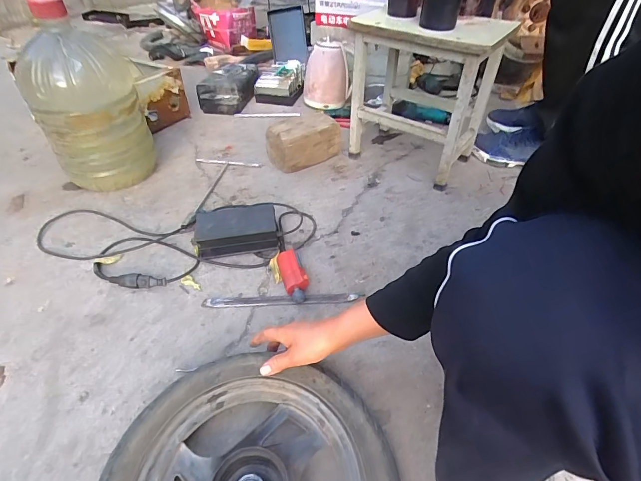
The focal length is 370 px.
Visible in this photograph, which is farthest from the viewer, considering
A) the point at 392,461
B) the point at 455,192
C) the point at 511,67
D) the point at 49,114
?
the point at 511,67

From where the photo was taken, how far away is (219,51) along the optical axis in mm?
1708

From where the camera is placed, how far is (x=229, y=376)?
0.517m

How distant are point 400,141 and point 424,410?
81.8 centimetres

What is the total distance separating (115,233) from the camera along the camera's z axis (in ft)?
2.587

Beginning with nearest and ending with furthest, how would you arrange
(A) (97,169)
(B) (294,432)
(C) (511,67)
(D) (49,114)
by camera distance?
(B) (294,432)
(D) (49,114)
(A) (97,169)
(C) (511,67)

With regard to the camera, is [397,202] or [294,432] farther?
[397,202]

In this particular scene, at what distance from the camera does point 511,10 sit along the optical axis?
1.321 m

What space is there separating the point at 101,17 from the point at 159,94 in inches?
47.20

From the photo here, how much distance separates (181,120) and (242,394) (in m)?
0.923

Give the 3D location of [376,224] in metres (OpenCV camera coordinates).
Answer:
(0.130, -0.038, 0.853)

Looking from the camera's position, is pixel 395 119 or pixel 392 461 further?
pixel 395 119

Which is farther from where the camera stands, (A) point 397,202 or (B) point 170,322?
(A) point 397,202

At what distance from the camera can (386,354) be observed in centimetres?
61.5

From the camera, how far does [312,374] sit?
0.520 m

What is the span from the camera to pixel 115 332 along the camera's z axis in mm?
626

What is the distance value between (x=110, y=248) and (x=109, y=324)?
0.636ft

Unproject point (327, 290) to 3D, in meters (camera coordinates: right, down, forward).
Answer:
(0.014, 0.099, 0.719)

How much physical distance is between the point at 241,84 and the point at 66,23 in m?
0.581

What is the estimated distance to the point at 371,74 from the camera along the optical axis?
1.305m

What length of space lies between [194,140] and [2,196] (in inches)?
18.93

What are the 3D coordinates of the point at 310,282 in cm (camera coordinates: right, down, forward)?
(-1.9, 8.3, 72.2)

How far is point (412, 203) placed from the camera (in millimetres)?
922
